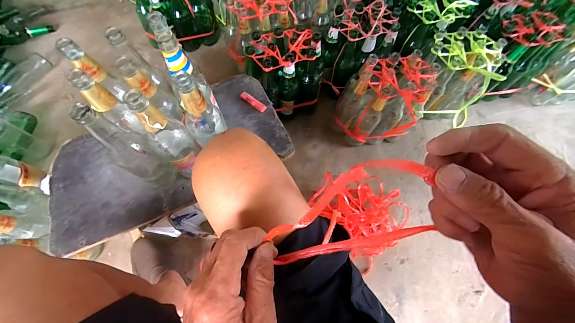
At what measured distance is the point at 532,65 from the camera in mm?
916

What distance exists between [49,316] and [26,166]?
2.330 ft

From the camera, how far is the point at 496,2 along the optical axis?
0.918 m

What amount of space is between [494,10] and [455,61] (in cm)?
41.4

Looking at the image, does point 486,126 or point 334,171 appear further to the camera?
point 334,171

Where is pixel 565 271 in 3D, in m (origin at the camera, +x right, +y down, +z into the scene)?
(0.157, 0.062, 0.138)

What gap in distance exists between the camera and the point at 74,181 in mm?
572

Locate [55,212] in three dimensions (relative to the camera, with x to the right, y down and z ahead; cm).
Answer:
(-51.8, 11.3, 54.2)

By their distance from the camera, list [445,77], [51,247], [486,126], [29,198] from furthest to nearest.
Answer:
[445,77], [29,198], [51,247], [486,126]

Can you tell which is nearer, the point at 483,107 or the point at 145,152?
the point at 145,152

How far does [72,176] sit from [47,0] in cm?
112.7

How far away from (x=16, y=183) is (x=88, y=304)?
0.689m

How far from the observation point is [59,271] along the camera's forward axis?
289mm

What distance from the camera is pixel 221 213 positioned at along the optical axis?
0.262 m

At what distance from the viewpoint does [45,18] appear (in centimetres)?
114.6

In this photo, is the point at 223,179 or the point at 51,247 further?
the point at 51,247

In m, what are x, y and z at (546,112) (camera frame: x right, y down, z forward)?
(1.120, -0.214, 1.052)

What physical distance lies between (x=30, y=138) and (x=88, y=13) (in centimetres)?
71.2

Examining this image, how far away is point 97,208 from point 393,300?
0.821m

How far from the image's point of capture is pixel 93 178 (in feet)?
1.881

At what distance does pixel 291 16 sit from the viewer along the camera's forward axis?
2.781 ft

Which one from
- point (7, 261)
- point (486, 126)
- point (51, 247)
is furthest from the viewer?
point (51, 247)

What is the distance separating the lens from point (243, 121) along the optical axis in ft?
2.114
